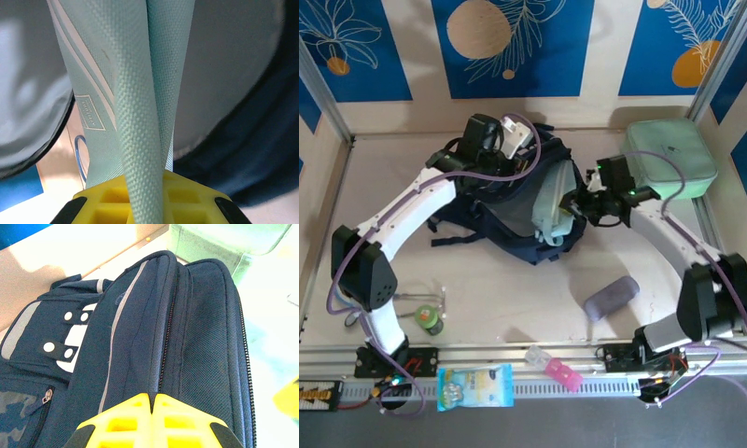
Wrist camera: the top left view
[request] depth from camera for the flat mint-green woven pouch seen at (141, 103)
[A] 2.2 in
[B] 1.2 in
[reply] A
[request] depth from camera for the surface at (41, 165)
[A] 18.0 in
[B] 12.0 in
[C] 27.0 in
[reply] C
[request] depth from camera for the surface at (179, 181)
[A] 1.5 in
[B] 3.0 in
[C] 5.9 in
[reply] B
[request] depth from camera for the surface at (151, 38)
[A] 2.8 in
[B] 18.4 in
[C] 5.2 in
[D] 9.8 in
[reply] A
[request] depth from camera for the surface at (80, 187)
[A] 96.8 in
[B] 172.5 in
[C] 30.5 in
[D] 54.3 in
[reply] C
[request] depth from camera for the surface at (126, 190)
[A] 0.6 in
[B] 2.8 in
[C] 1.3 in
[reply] B
